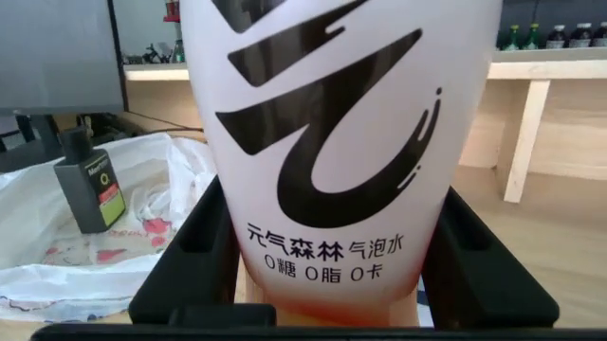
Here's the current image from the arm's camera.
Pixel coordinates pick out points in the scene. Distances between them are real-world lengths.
The vector from the point at (52,296) to the point at (494,211) has a length of 21.9 inches.
The z-distance from the camera to the point at (46,304) is 10.9 inches.
Of the point at (50,280) and the point at (494,211), the camera is farther from the point at (494,211).
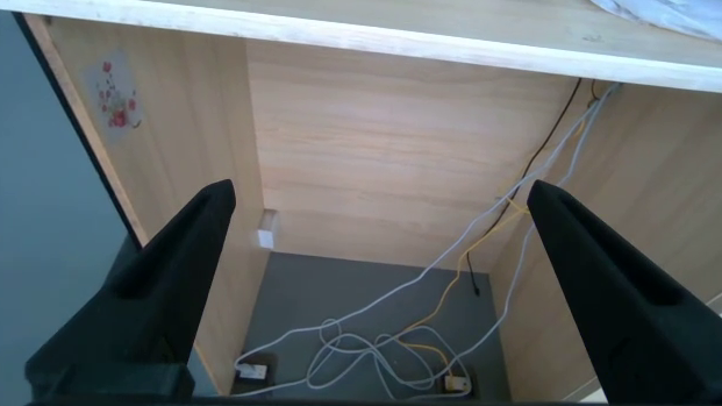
The vector from the point at (363,328) to the point at (621,206) has a length of 27.2 inches.
The z-distance from the camera to the point at (706,120) is 22.1 inches.
Of the point at (363,328) and the point at (242,84), the camera is farther from the point at (363,328).
